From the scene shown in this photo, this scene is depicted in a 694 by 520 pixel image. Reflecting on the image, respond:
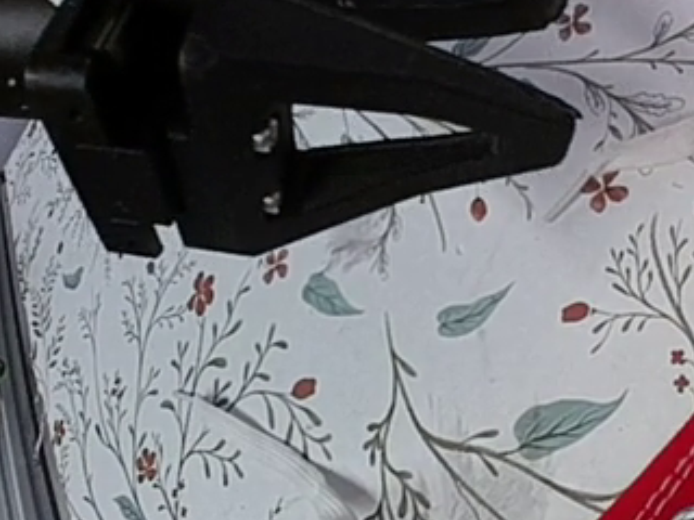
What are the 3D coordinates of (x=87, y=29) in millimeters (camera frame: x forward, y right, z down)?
(126, -47, -42)

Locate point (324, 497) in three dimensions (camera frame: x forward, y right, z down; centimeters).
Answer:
(22.2, -0.7, 7.4)

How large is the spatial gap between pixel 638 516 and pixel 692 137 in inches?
4.32

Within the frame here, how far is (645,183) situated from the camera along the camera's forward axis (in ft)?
0.612

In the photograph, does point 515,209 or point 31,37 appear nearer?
point 31,37

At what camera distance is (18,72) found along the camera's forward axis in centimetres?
15.3

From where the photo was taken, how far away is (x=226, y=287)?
29.8 cm

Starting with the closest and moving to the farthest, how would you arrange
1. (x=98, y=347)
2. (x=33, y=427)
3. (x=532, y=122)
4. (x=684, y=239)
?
(x=532, y=122) → (x=684, y=239) → (x=98, y=347) → (x=33, y=427)

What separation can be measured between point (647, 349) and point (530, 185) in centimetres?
6.4

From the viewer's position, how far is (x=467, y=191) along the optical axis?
22.9cm

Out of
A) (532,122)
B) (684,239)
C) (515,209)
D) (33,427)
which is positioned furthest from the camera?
(33,427)

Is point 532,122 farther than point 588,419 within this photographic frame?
No

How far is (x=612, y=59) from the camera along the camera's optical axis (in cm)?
20.7

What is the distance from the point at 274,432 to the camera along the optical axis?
25.1 cm

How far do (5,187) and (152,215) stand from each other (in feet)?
1.586

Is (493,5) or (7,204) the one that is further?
(7,204)

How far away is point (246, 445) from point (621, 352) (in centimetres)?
14.1

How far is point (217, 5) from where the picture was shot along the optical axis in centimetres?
12.3

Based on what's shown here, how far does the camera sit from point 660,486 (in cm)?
11.6

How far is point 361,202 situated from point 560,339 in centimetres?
6.9

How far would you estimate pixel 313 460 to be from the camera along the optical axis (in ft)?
0.769

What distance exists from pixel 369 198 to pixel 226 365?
0.465 feet

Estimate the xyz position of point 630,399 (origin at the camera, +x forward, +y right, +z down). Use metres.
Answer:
(0.170, 0.069, 0.034)
